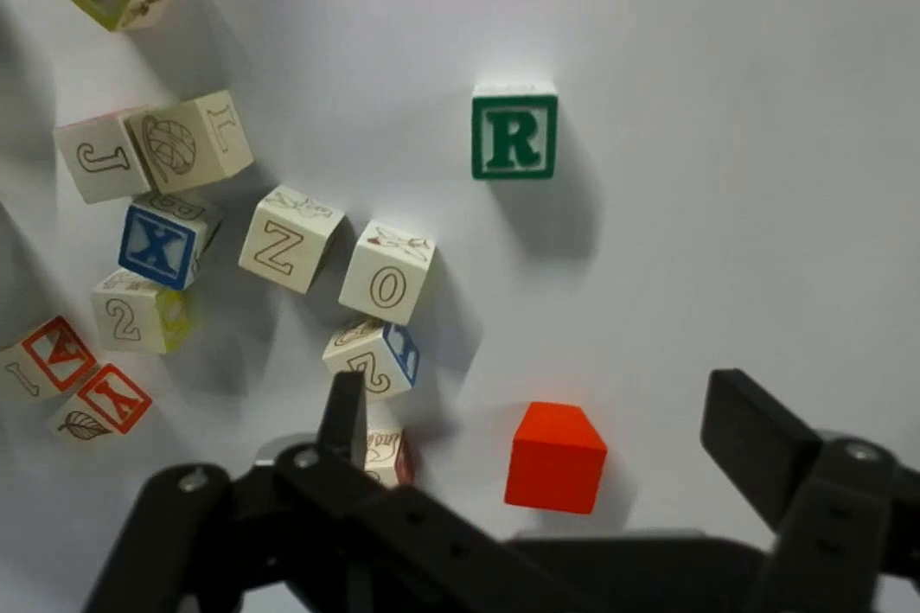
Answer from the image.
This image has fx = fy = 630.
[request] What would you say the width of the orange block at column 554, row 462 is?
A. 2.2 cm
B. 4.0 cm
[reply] B.
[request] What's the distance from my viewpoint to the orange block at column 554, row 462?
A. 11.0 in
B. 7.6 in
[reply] A.
